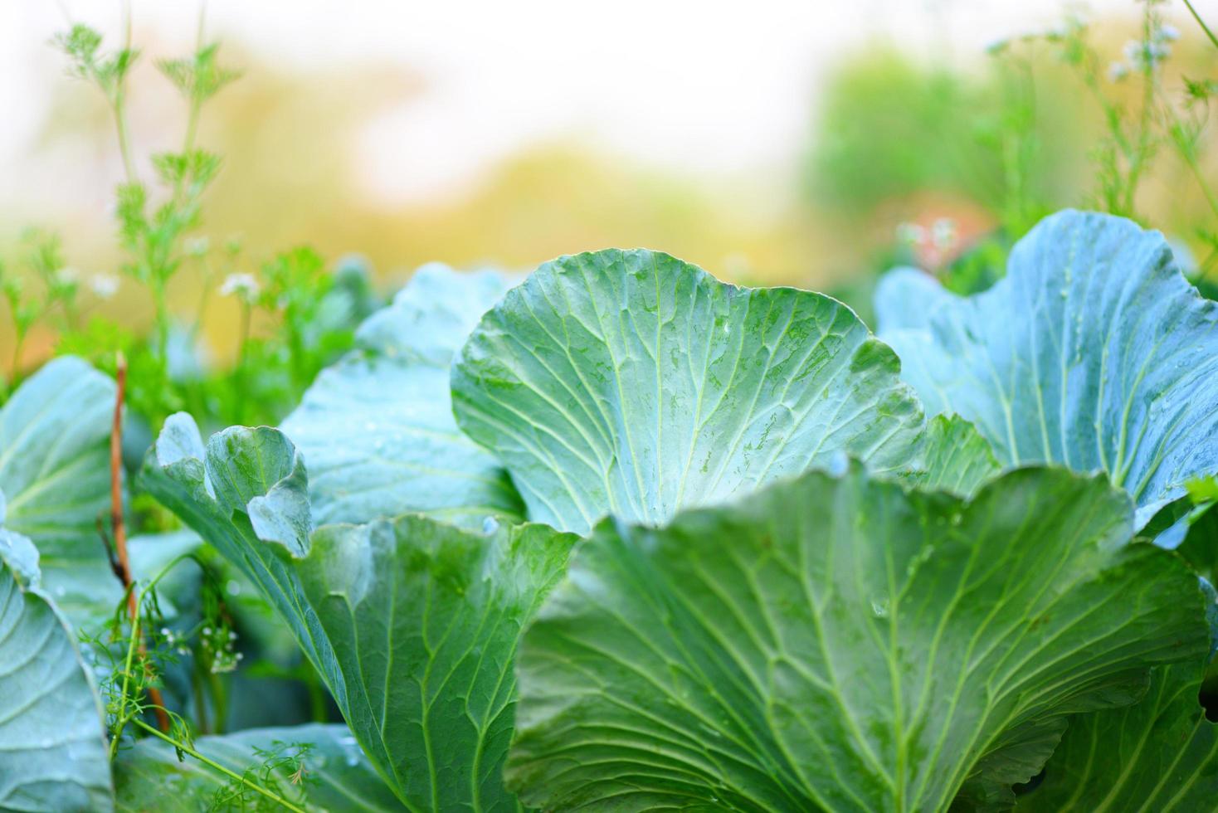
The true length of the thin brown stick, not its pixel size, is two hundred twenty-nine millimetres.
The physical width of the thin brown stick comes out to seven millimetres.
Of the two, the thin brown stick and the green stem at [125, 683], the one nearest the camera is the green stem.
